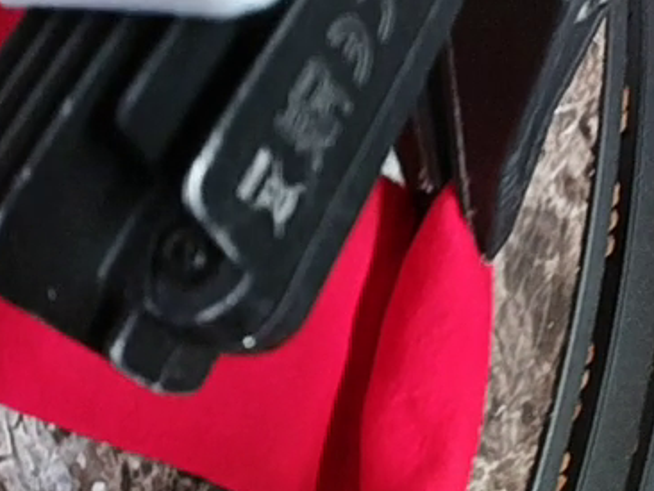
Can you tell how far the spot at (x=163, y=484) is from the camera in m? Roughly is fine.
Roughly 0.12 m.
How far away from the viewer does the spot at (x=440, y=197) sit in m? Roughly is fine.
It's 0.12 m away.
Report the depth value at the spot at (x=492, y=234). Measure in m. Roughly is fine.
Close to 0.13 m.
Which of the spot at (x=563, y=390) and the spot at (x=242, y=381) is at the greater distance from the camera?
The spot at (x=563, y=390) is more distant.
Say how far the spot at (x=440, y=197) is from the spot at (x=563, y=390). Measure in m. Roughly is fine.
I'd say 0.07 m.
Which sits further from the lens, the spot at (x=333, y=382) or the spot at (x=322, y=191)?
The spot at (x=333, y=382) is more distant.
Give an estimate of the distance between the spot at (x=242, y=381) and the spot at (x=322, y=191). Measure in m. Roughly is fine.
About 0.09 m apart.
